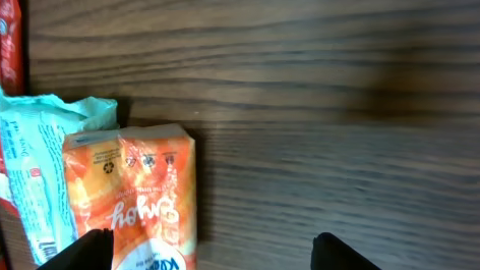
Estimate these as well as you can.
Facing the camera, which way do I nudge the packet at (x=38, y=179) so it gets nearer the pouch, my right or left? -> left
If the packet at (x=38, y=179) were exchanged with the pouch, would the packet at (x=38, y=179) have to travel leftward in the camera's view? -> no
